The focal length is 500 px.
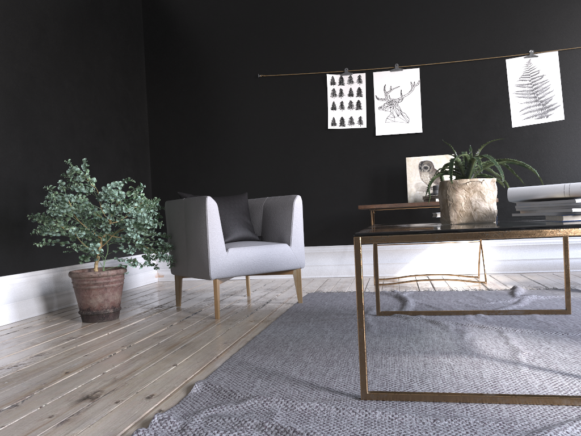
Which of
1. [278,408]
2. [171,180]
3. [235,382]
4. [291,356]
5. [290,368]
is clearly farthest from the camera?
[171,180]

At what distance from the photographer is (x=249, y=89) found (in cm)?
537

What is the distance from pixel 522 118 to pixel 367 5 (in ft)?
6.21

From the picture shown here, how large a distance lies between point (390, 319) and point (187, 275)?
1.44 m

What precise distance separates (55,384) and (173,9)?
182 inches

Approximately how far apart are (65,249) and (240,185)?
1944 millimetres

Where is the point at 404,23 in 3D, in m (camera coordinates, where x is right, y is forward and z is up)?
(1.14, 5.03, 2.04)

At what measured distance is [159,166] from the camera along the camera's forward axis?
561 cm

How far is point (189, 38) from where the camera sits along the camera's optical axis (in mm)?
5497

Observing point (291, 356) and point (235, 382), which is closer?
point (235, 382)

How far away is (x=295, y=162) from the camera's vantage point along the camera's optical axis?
208 inches

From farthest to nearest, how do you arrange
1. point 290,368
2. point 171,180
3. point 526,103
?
point 171,180 → point 526,103 → point 290,368

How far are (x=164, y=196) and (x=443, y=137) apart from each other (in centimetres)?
303

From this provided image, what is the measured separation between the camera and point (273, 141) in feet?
17.5

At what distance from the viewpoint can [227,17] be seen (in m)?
5.40

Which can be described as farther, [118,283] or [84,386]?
[118,283]

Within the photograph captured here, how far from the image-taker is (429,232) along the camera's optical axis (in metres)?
1.62

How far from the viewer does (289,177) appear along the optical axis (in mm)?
5310

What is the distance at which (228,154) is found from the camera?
17.8 feet

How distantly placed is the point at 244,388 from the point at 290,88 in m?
4.00

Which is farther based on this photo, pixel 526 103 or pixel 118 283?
pixel 526 103

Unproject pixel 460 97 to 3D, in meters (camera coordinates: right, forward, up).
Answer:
(1.67, 4.94, 1.28)

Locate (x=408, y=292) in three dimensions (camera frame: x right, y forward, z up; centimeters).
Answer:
(91, 387, -50)
